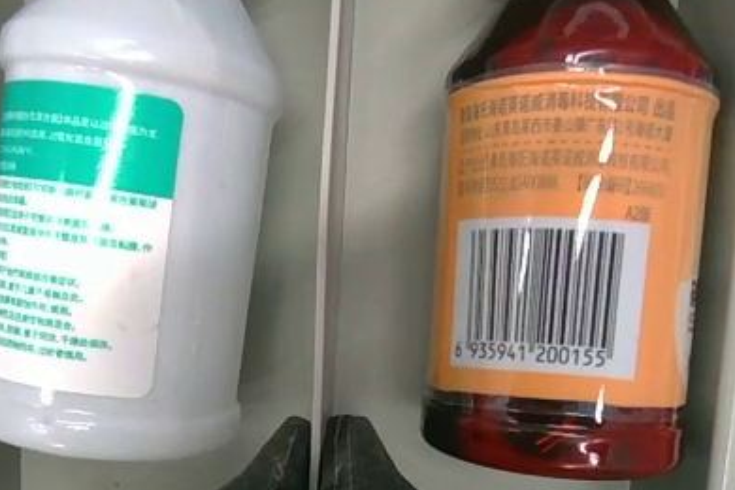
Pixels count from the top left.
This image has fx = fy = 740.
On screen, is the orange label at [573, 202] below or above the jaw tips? In the image, the orange label at [573, 202] is above the jaw tips.
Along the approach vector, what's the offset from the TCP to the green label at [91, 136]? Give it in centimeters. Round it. It's 1cm.
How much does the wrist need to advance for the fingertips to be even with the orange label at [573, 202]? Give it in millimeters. 7mm or so.
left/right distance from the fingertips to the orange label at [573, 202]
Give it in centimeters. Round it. Roughly 4cm to the right.
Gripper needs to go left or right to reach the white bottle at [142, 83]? Pretty sure it's left.
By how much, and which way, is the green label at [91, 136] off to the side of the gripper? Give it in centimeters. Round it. Around 3cm to the left.
